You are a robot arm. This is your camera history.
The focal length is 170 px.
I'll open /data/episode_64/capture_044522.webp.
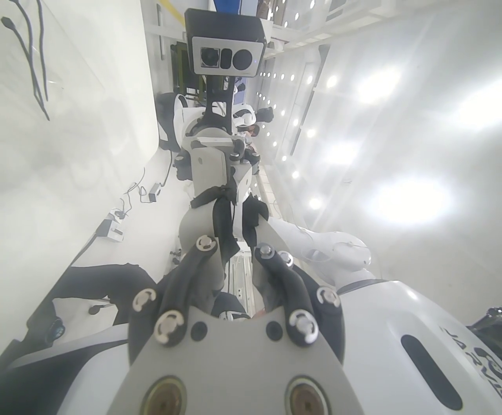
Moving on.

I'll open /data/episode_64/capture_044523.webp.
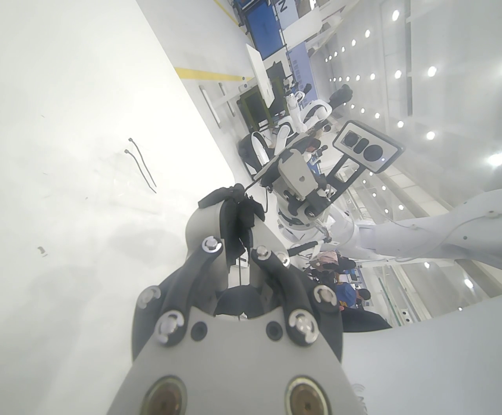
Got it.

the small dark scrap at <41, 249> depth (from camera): 0.19 m
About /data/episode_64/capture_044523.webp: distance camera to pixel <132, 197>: 0.30 m
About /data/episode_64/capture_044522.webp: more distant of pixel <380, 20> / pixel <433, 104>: Pixel <380, 20>
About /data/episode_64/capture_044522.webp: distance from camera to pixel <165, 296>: 0.07 m
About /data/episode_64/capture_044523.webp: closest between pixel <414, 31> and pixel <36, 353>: Pixel <36, 353>
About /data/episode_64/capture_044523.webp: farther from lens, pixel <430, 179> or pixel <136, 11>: Pixel <430, 179>
